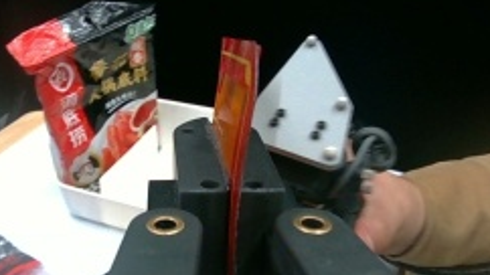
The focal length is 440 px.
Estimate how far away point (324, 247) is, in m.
0.071
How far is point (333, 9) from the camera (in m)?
0.871
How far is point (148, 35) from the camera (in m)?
0.457
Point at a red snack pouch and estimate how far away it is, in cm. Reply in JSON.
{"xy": [88, 53], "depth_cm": 41.1}
